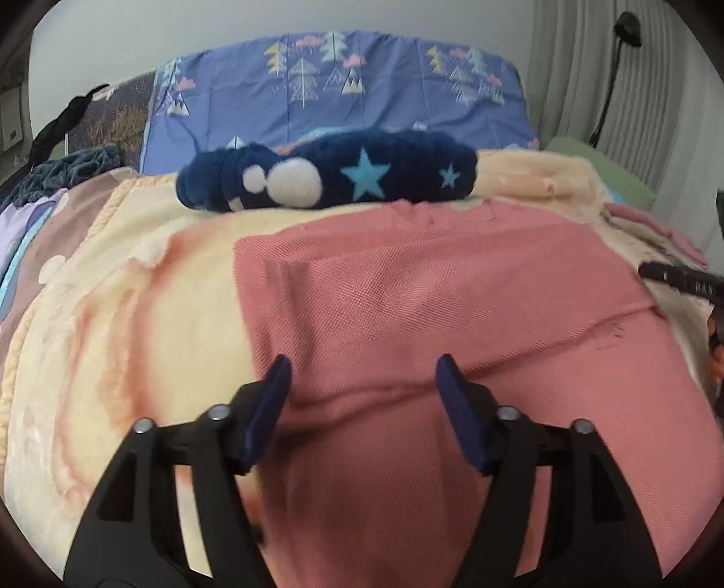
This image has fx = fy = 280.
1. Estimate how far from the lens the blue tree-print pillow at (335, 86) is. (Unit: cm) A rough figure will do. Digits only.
73
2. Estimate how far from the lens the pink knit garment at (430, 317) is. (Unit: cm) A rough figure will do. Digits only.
17
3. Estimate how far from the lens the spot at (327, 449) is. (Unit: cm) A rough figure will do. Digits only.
11
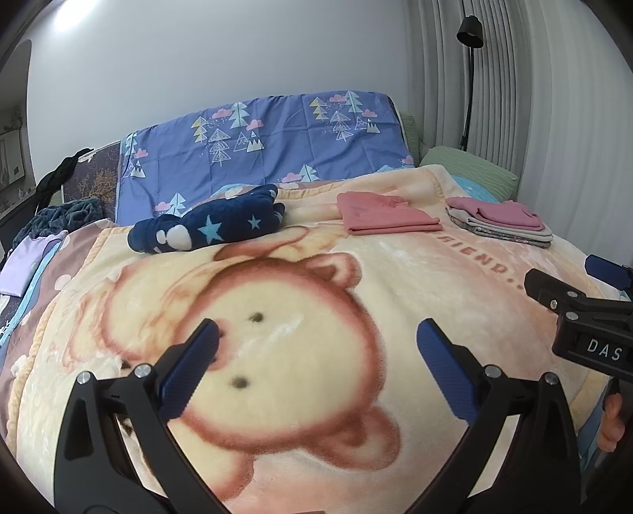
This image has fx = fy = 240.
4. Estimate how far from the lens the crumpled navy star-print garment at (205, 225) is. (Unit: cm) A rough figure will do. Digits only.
45
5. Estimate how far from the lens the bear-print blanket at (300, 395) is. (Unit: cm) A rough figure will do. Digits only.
20
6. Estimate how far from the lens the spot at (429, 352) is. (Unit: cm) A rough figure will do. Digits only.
10
